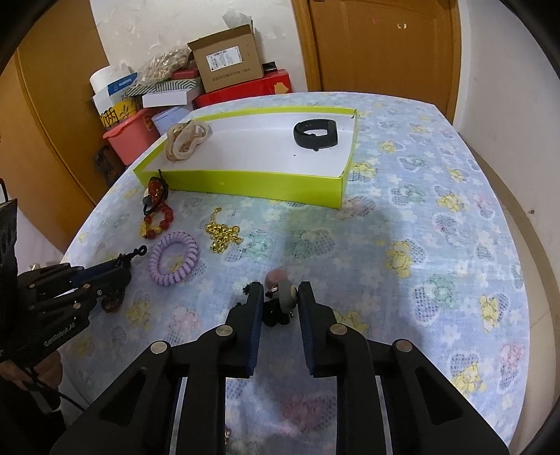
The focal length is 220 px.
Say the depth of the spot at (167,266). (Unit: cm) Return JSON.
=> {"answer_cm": 17.1}
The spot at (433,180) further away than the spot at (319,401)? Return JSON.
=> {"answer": true}
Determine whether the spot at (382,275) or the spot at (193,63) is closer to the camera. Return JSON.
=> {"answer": "spot at (382,275)"}
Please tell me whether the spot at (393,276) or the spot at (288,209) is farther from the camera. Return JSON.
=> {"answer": "spot at (288,209)"}
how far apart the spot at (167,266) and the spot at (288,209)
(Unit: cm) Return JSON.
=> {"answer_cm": 11.8}
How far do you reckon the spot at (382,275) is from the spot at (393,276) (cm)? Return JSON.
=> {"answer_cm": 0.9}
